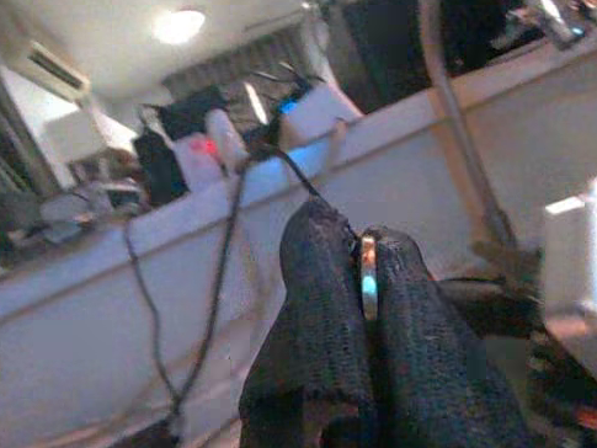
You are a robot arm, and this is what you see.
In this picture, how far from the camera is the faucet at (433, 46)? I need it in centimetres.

47.6 cm.

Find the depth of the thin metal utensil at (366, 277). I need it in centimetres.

8.0 cm.

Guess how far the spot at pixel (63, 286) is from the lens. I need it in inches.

19.5 in.

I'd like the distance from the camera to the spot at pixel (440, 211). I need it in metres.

0.548 m.

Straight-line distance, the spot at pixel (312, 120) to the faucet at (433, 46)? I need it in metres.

0.140 m.

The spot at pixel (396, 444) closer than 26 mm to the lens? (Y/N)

N.

